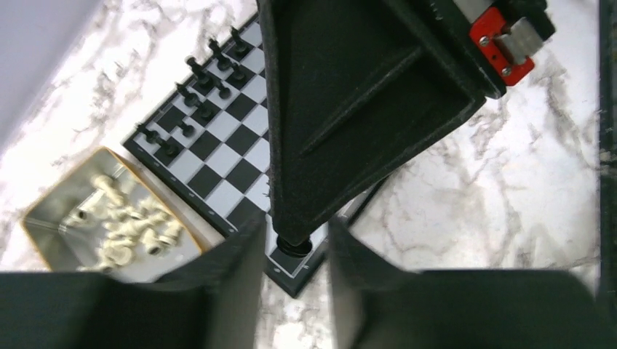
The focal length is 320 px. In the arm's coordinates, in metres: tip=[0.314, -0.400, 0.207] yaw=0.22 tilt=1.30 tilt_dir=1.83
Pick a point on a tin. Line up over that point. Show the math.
Tin: pixel (54, 201)
Where the gripper would land: (296, 218)
Error right in the image ≈ -0.303 m
Error up in the image ≈ 0.081 m
Image right, in the arm's axes = (cos(yaw), sin(yaw)) = (cos(0.22), sin(0.22)) = (0.976, 0.218)
Image up, in the arm's axes = (-sin(yaw), cos(yaw)) = (-0.218, 0.976)
Move = error right × image right + error up × image up = -0.303 × (0.976, 0.218) + 0.081 × (-0.218, 0.976) = (-0.313, 0.013) m
Target = tip + move = (0.314, -0.400) + (-0.313, 0.013) = (0.001, -0.387) m
Length of the move = √((-0.313)² + 0.013²) = 0.313 m
Lined up before moving (within 0.02 m)? 0.313 ≥ 0.02, so no
